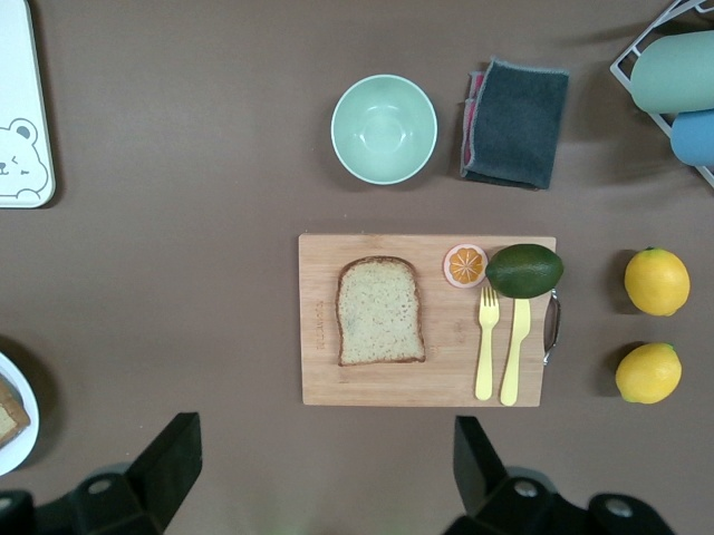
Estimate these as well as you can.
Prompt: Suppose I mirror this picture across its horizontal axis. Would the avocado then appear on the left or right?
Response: right

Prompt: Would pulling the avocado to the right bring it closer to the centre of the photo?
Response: no

